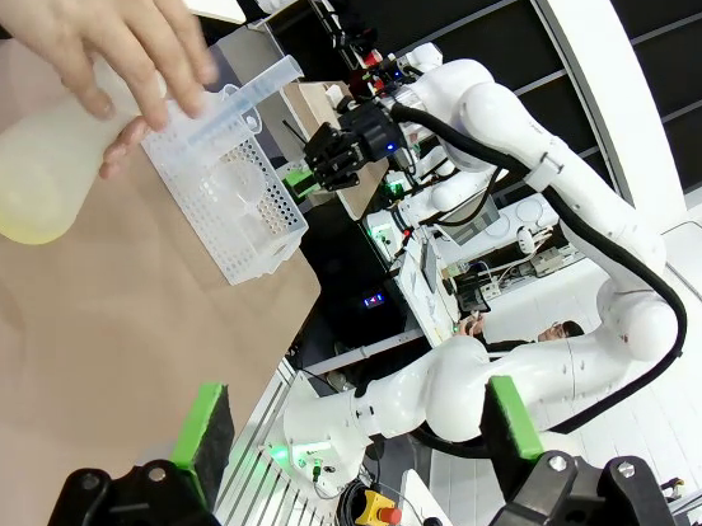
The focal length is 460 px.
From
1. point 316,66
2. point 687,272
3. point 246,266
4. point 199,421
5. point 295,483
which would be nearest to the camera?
point 199,421

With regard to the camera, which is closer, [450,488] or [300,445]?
[300,445]

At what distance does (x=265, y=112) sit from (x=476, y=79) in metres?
3.00

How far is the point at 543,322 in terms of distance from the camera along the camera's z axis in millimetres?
3818

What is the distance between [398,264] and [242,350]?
138.4cm

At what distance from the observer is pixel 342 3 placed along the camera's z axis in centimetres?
375.2

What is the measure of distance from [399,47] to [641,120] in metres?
2.42

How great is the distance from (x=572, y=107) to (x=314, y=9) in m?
2.58

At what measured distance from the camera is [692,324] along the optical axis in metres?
2.67

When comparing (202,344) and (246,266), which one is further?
(246,266)

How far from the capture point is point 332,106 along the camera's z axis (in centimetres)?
209.0

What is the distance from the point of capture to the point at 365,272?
1996 mm

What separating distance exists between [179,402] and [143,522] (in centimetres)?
43.2

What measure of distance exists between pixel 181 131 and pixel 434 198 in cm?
129.7

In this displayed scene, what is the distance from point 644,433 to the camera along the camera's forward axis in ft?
7.29

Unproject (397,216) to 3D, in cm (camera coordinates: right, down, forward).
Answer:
(18.4, -18.4, 181.7)

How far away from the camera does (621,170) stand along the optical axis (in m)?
3.84

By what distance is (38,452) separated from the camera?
0.994 feet

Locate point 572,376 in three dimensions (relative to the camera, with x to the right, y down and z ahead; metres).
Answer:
(0.348, 0.179, 0.651)

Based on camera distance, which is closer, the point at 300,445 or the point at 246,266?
the point at 246,266

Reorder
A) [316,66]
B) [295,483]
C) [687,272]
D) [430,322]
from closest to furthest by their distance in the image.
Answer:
1. [295,483]
2. [430,322]
3. [687,272]
4. [316,66]

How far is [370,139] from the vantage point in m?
0.65

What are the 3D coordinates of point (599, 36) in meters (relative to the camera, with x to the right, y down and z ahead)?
(2.263, -2.081, 3.424)
